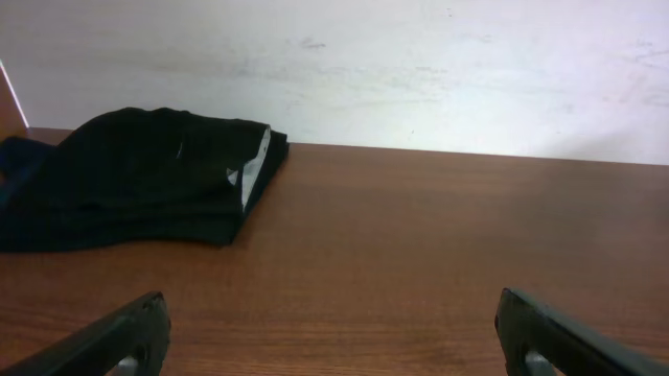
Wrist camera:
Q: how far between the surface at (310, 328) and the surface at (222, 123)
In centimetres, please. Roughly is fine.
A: 36 centimetres
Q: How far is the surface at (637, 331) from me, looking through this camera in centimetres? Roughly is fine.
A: 31 centimetres
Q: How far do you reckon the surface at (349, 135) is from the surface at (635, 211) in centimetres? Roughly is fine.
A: 45 centimetres
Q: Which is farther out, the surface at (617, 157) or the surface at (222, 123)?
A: the surface at (617, 157)
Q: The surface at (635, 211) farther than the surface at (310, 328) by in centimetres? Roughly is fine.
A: 20 centimetres
